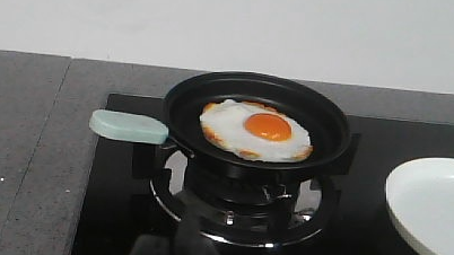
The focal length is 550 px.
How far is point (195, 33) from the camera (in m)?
0.729
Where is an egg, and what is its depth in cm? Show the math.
Pixel: (252, 130)
Edge pixels: (201, 125), (309, 137)
Apparent size = √((309 − 201)² + (137 − 125)²) = 109 px
True size ≈ 9.6 cm
Depth = focal length × true size / apparent size = 550 × 9.6 / 109 = 48.4 cm
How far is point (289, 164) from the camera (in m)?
0.428
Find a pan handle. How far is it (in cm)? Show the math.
Pixel: (114, 124)
Edge pixels: (89, 121), (167, 133)
Apparent size = √((167 − 89)² + (133 − 121)²) = 79 px
True size ≈ 6.1 cm
Depth = focal length × true size / apparent size = 550 × 6.1 / 79 = 42.5 cm
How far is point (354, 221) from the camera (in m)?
0.511
